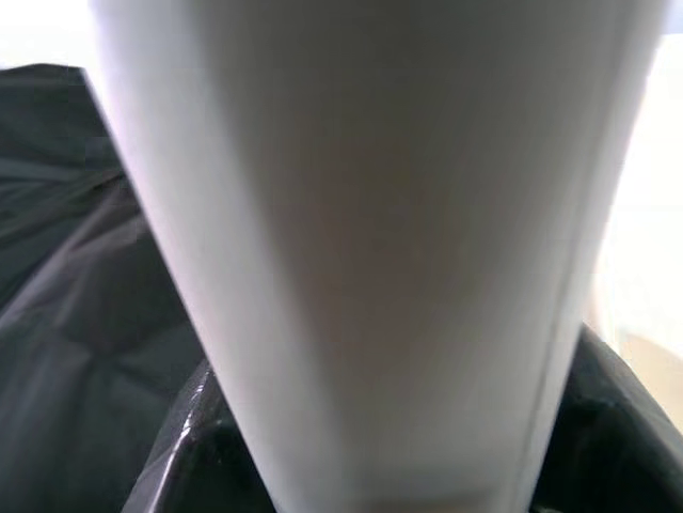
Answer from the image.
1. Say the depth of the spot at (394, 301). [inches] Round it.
Approx. 2 in.
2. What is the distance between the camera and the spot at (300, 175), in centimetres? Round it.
Approx. 5 cm.
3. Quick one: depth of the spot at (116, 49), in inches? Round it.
Approx. 2 in.
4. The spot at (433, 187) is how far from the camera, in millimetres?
Approx. 48 mm.
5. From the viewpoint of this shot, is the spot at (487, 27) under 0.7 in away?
Nope.
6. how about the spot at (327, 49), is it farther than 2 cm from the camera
Yep.
